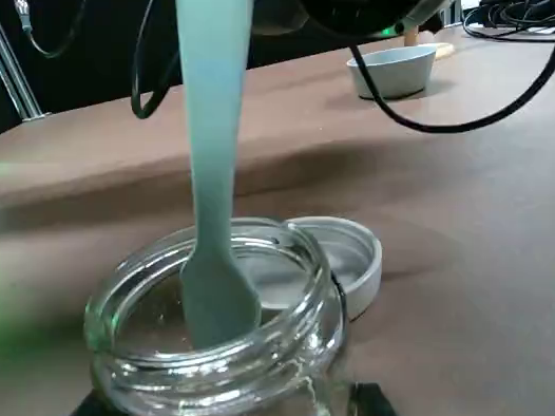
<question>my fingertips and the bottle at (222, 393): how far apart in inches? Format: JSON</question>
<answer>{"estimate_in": 1.9}</answer>
